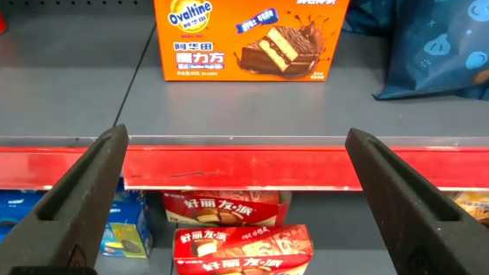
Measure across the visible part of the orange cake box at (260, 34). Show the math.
Actual span ≈ 17.3 cm
Edges: (158, 34), (339, 34)
Span in pixels = 339 − 158 = 181 px
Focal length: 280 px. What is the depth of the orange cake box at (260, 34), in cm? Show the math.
Distance from the camera = focal length × actual span / span in pixels = 280 × 17.3 / 181 = 26.8 cm
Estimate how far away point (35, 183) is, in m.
0.253
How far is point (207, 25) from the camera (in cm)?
26.7
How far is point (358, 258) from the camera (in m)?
0.586
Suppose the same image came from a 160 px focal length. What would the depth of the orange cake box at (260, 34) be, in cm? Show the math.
Distance from the camera = focal length × actual span / span in pixels = 160 × 17.3 / 181 = 15.3 cm
